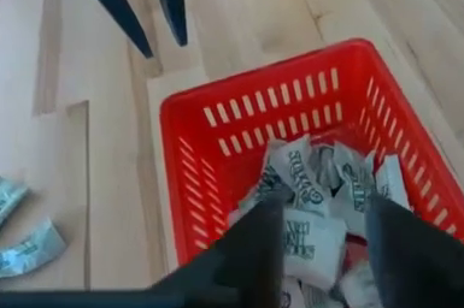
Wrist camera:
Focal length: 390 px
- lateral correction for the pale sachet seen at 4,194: left
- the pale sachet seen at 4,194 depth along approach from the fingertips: 120 millimeters
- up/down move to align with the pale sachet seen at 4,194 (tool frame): down 58 millimeters
